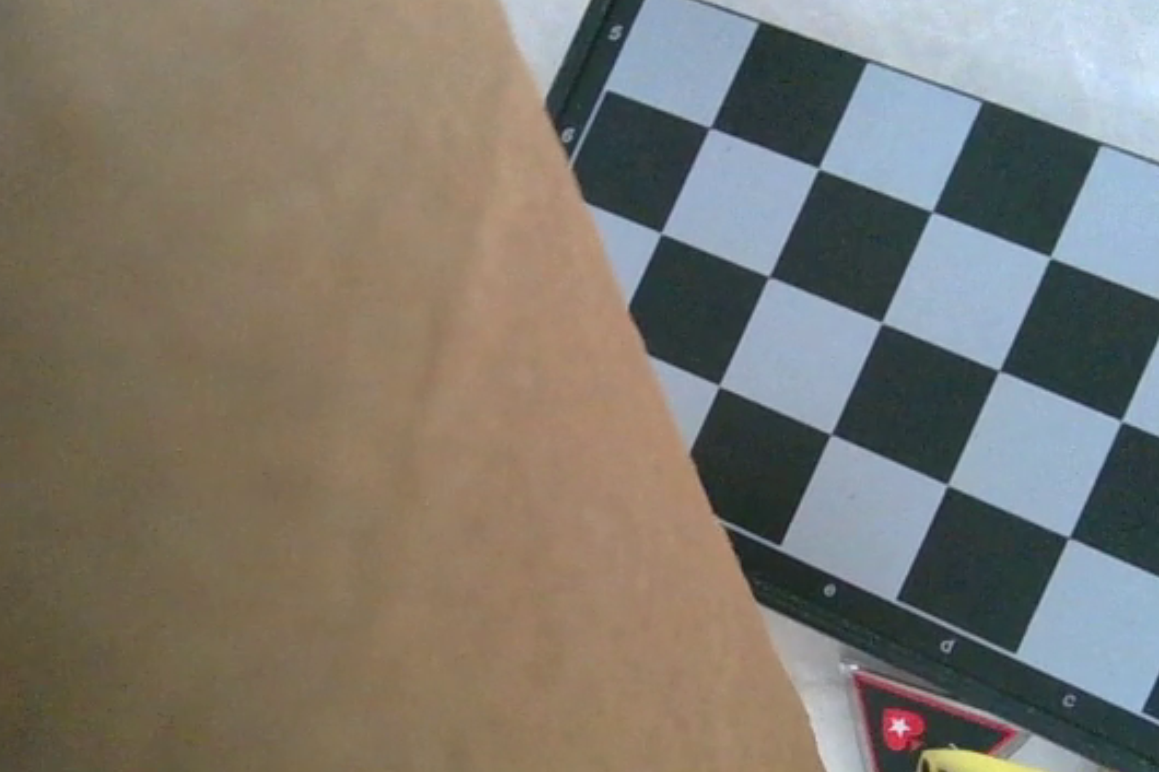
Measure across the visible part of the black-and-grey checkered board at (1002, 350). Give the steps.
Physical size ≈ 17.6 cm
Edges: (893, 658), (1079, 137)
Size in pixels = √((1079 - 893)² + (658 - 137)²) = 553 px
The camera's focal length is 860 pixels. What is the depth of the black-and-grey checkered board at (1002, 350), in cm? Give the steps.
Depth = focal length · physical size / size in pixels = 860 · 17.6 / 553 = 27.4 cm
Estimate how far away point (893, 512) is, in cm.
27.2
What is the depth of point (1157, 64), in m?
0.308
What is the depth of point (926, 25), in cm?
32.2
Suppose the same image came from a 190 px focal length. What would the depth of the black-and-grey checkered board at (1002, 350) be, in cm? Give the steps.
Depth = focal length · physical size / size in pixels = 190 · 17.6 / 553 = 6.0 cm
